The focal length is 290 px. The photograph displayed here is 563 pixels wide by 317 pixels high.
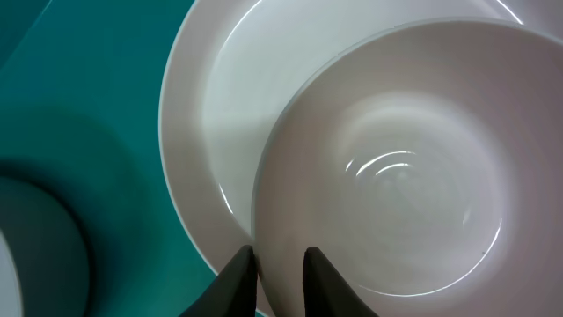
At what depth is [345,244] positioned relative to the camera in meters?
0.122

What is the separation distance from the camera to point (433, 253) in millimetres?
121

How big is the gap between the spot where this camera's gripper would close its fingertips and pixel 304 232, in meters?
0.024

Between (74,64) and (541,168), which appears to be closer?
(541,168)

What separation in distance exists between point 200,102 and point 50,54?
0.312 feet

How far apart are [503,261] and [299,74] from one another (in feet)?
0.382

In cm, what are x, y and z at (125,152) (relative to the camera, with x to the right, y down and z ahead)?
(-7.9, -0.2, 14.6)

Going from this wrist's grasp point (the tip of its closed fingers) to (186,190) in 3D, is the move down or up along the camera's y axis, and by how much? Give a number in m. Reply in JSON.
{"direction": "up", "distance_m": 0.021}

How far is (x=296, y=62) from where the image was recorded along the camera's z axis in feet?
0.436

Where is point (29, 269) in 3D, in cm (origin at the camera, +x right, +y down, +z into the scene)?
(-9.0, 4.1, 10.2)

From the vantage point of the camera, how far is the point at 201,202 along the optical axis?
0.124 metres

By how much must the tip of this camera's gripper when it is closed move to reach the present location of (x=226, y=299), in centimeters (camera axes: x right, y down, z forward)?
(-1.1, -0.5, -3.4)

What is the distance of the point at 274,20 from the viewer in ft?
0.442

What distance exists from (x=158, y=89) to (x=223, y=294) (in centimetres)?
11.7

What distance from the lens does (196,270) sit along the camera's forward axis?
14.0 centimetres

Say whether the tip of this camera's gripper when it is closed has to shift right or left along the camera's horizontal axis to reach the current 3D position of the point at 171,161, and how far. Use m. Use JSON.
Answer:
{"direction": "left", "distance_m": 0.045}

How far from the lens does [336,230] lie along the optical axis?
0.397 ft

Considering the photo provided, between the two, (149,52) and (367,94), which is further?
(149,52)

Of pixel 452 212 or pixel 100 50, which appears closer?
pixel 452 212

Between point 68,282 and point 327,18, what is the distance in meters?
0.165

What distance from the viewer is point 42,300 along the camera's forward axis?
10.5cm

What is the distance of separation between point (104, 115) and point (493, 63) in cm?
17.3

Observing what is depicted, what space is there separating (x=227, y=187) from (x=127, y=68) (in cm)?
8.4

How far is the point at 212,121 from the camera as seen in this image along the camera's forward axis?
5.17 inches

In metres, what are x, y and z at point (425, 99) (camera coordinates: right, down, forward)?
(0.059, -0.024, 0.115)
